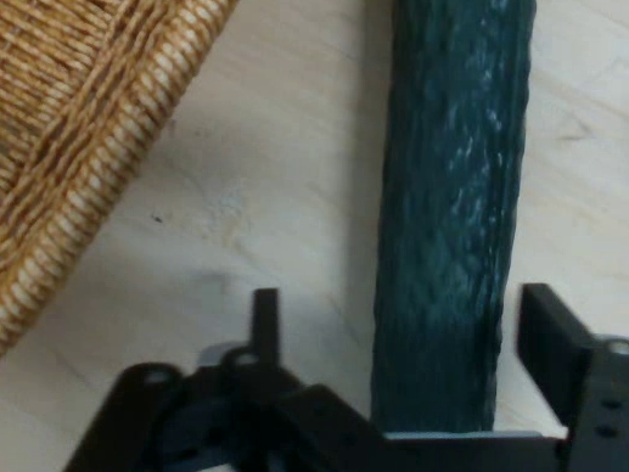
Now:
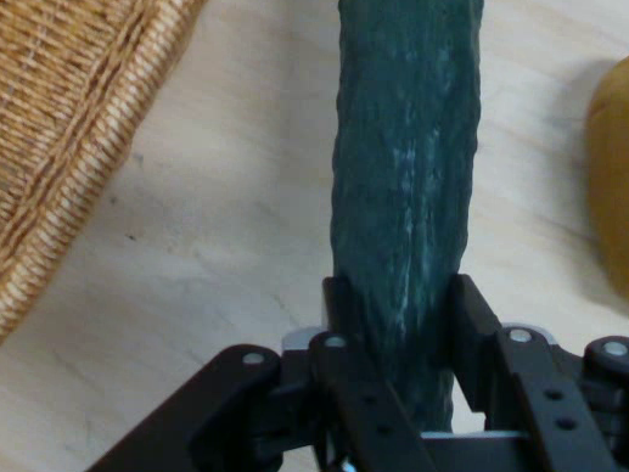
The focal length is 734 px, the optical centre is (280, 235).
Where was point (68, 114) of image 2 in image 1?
[87, 65]
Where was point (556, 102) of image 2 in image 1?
out of view
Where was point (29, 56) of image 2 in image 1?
out of view
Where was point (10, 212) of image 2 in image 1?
[10, 181]
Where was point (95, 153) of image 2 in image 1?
[137, 117]
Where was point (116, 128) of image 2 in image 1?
[166, 85]
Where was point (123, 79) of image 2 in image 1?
[178, 19]
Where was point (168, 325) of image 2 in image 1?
[198, 329]
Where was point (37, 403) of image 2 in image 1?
[34, 415]
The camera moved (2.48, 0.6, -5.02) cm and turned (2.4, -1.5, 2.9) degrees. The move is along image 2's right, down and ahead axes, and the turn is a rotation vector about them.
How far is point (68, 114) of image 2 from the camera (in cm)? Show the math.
Same point in image 1: (87, 65)
Lens distortion: small
Corrected for the turn = (87, 65) rotated by (-2.4, 1.5, -2.9) degrees = (102, 107)
Disparity in x = 102 - 68 = 34 px
Pixels from centre = 102 - 280 = -178 px
Depth = (focal length · move right - pixels from centre · move ahead) / disparity = (734 · 2.48 - (-178) · (-5.02)) / 34 = (1820.32 - 893.56) / 34 = 926.76 / 34 = 27.3 cm
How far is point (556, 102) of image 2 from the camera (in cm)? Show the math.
Same point in image 1: out of view, so can't triangulate
Depth by eye ≈ 27.6 cm
